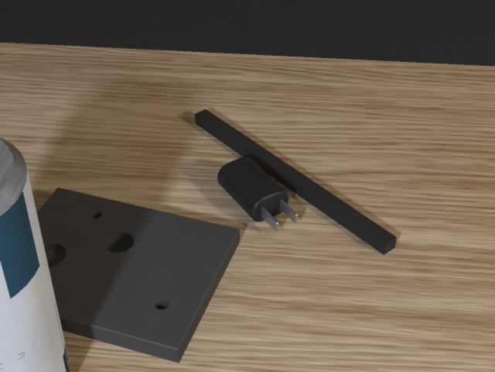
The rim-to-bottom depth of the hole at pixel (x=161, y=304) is 0.6cm.
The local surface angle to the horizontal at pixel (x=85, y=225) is 0 deg.
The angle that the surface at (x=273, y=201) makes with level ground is 90 deg.
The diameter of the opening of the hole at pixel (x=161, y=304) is 0.7cm.
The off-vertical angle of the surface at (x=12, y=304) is 0 deg.
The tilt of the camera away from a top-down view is 51 deg.
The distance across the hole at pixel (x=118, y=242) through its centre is 1.6cm.
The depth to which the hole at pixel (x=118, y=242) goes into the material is 0.7cm.
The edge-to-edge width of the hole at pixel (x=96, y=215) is 0.6cm.
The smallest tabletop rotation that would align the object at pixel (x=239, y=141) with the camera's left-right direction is 49 deg.
